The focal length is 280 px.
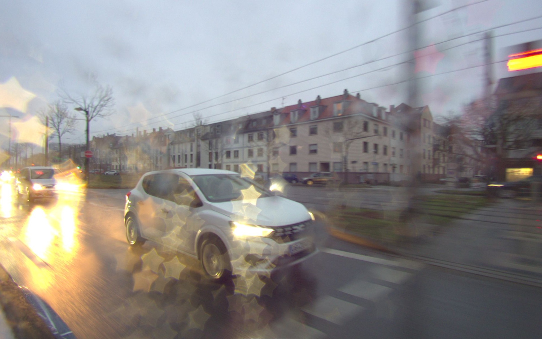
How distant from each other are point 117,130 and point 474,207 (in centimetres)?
2505

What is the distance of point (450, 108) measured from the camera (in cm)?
2509

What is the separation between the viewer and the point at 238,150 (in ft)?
197

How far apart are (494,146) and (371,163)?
97.6 feet

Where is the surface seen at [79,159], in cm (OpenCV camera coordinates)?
(-1524, -74, 2288)

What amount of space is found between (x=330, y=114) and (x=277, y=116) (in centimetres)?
1102

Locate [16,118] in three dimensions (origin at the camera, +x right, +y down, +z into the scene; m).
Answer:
(-21.44, -4.15, 24.16)

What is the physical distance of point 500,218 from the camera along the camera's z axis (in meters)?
8.30

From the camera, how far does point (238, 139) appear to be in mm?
59992

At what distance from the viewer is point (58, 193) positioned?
14.1m

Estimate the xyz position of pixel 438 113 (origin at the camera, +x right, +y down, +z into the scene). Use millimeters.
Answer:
(15695, -4913, 25699)

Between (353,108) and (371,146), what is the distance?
634 cm

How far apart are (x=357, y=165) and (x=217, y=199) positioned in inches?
1523

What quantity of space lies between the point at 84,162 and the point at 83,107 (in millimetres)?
4307

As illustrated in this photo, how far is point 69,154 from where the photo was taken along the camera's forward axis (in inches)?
888

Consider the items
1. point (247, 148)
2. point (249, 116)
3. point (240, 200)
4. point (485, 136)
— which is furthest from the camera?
point (249, 116)

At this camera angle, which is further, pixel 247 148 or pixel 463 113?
pixel 247 148

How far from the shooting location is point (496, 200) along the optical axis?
13.7m

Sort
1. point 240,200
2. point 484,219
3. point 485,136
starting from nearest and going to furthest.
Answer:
point 240,200 < point 484,219 < point 485,136

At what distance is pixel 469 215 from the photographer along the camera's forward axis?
8.81 metres

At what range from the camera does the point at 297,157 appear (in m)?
48.6

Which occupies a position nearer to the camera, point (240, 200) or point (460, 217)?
point (240, 200)

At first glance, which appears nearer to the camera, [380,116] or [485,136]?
[485,136]
